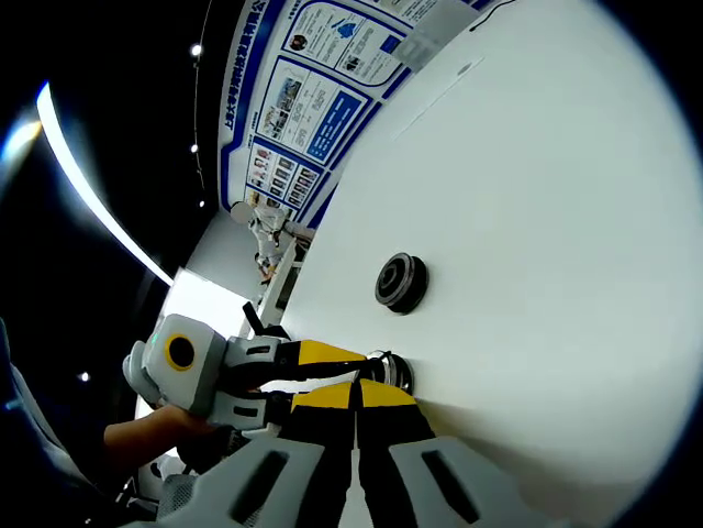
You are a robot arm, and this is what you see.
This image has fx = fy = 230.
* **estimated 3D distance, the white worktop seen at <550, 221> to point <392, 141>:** 446 mm
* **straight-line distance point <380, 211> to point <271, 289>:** 1747 mm
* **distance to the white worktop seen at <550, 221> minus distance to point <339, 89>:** -1609 mm
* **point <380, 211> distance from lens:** 314 mm
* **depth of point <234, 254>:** 3842 mm
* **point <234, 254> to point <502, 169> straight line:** 4392 mm
